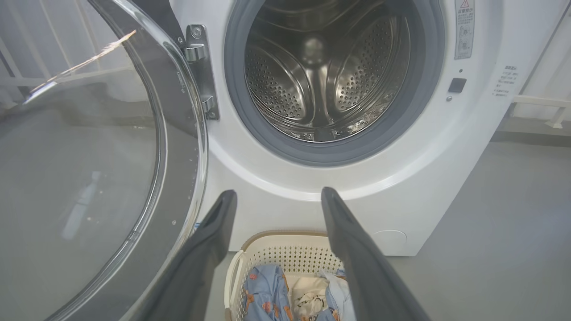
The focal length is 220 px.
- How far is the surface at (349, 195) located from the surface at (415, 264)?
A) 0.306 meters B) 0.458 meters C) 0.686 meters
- A)
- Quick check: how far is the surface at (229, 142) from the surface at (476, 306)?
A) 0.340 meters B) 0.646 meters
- B)
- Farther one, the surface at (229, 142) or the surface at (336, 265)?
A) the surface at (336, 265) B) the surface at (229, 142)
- A)
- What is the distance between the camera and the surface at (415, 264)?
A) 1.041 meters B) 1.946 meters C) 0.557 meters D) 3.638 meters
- C)
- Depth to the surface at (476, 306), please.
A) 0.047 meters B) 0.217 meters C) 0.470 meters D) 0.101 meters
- C)
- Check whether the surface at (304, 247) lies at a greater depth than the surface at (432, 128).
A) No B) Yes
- B)
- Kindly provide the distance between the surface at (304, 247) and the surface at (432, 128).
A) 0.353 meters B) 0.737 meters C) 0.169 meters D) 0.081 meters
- A)
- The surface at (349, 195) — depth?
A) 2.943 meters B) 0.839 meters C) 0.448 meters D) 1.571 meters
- C)
